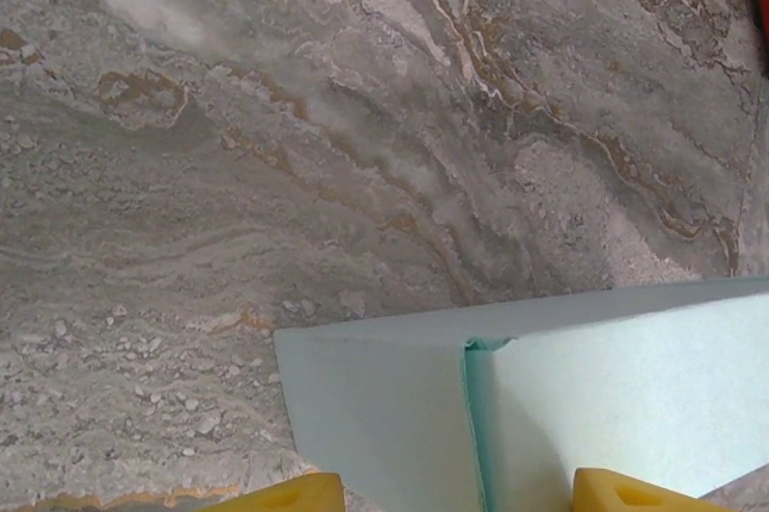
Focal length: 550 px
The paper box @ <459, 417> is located 1.6 centimetres from the end effector's fingertips.
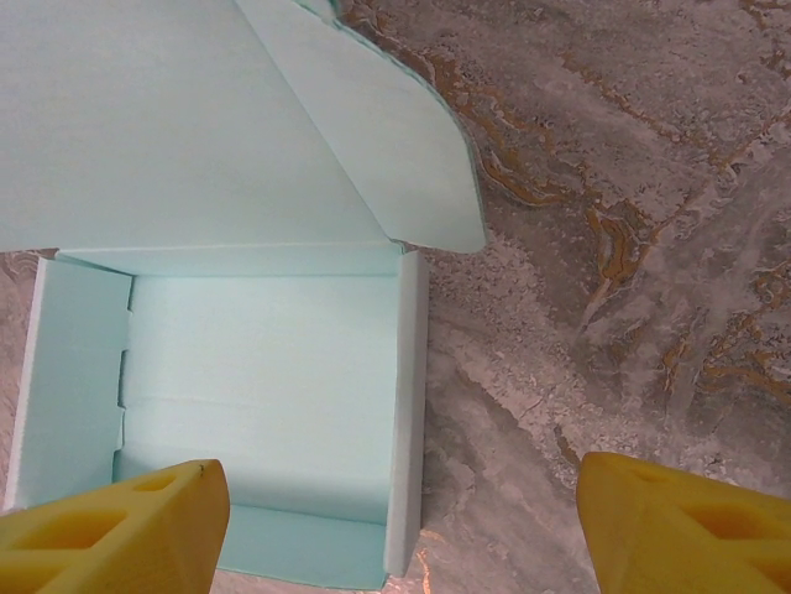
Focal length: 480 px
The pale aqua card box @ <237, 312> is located 14.4 centimetres from the end effector's fingertips.
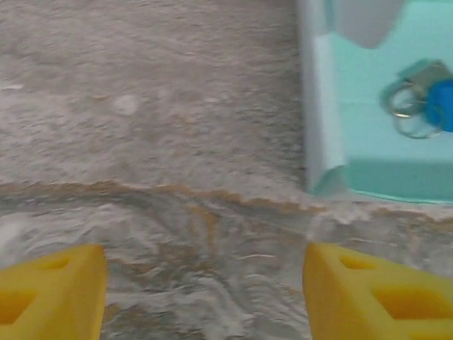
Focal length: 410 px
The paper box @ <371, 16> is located 8.0 centimetres from the end effector's fingertips.
